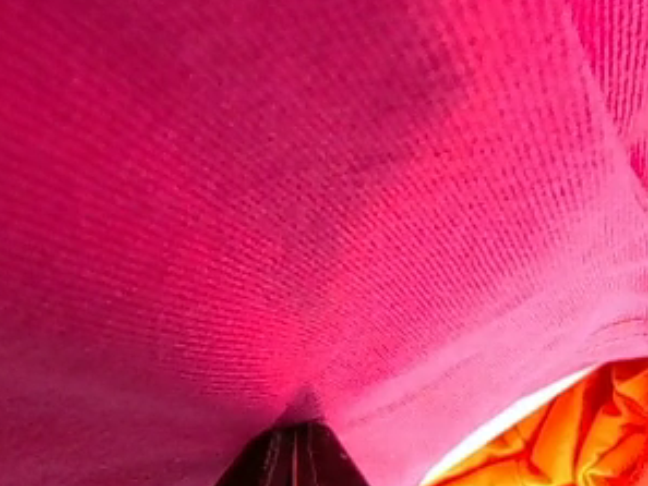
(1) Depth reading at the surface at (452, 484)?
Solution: 15.8 inches.
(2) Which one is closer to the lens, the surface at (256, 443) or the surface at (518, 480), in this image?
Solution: The surface at (256, 443).
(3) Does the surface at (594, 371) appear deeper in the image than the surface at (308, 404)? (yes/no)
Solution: Yes.
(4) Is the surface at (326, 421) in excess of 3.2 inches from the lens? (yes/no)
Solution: Yes.
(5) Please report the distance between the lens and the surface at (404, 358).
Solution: 6.3 inches.
